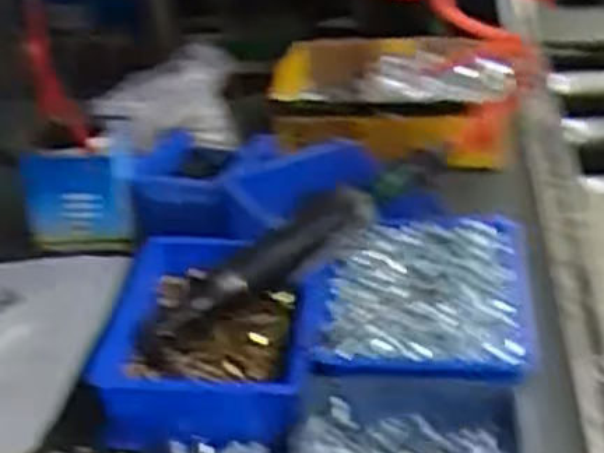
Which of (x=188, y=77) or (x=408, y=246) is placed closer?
(x=408, y=246)

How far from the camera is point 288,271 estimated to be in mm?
754

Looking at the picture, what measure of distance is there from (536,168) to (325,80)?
0.32 meters

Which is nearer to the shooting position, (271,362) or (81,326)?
(271,362)

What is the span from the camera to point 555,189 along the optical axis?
39.88 inches

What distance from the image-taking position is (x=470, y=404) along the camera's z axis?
2.170 ft

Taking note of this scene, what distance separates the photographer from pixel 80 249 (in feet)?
3.05

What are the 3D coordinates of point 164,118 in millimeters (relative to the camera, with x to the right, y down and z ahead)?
(-159, -125, 1128)

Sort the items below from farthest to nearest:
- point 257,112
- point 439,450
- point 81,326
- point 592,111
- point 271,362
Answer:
point 592,111 > point 257,112 > point 81,326 > point 271,362 > point 439,450

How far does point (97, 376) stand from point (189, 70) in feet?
1.85

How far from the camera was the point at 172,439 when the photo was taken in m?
0.67

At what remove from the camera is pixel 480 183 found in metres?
1.04

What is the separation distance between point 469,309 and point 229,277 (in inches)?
7.13

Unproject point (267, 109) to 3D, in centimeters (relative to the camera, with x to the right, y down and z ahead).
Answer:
(-3.8, -12.7, 107.9)

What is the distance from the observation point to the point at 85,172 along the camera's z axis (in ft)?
2.99

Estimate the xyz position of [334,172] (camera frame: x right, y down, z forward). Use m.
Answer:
(0.029, -0.048, 0.890)

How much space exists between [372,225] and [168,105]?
0.43m

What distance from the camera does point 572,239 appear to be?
95.4 cm

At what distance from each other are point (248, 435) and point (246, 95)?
0.56m

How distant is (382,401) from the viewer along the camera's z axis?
0.67m

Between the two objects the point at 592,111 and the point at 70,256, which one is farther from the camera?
the point at 592,111

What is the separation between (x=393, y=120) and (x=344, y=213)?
0.26 metres

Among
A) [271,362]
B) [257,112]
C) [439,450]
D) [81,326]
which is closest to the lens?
[439,450]
